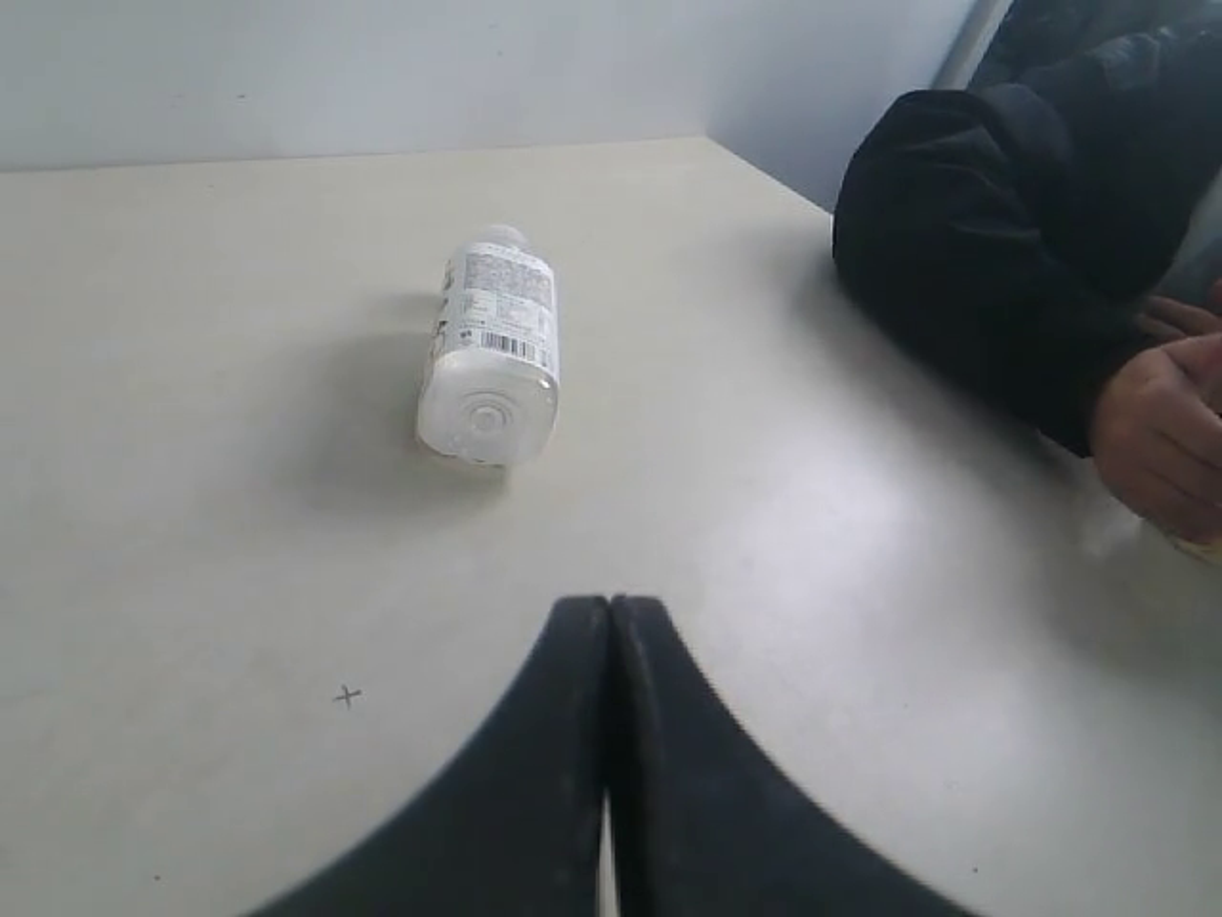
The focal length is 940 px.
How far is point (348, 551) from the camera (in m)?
0.386
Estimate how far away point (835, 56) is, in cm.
105.5
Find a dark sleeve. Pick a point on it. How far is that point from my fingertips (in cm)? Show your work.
Where the fingertips would meet: at (620, 666), depth: about 12.0 cm
Dark sleeve: at (1012, 214), depth: about 62.8 cm
Ahead = object depth - fingertip depth = 62.8 - 12.0 = 50.8 cm
Right of the fingertips: about 26.7 cm
Down from the fingertips: about -16.5 cm
Total distance = sqrt(ahead^2 + right^2 + down^2) = sqrt(50.8^2 + 26.7^2 + (-16.5)^2) = 59.7 cm
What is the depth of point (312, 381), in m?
0.467
